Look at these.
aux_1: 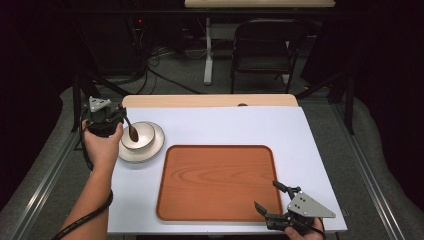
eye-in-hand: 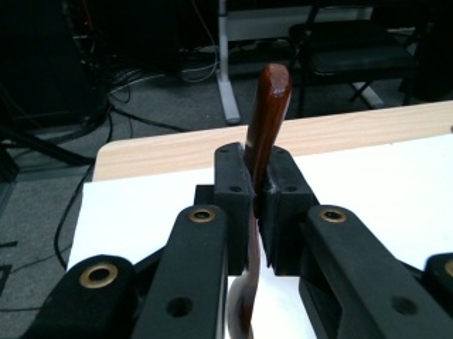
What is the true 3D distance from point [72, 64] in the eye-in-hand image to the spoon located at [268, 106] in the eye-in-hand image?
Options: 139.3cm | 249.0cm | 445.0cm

139.3cm

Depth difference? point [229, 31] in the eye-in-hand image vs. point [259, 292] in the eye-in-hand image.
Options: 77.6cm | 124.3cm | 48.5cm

124.3cm

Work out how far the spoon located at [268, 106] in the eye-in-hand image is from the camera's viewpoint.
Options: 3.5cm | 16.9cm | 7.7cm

7.7cm

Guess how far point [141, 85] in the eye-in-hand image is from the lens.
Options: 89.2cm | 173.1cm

173.1cm

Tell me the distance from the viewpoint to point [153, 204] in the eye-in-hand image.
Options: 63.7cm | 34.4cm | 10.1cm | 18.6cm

34.4cm

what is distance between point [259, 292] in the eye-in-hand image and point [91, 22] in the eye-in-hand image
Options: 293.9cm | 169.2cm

169.2cm

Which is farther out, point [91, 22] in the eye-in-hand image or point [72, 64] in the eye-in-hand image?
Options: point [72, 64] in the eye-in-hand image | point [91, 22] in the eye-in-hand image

point [91, 22] in the eye-in-hand image

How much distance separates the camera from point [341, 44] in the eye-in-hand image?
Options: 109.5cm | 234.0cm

109.5cm

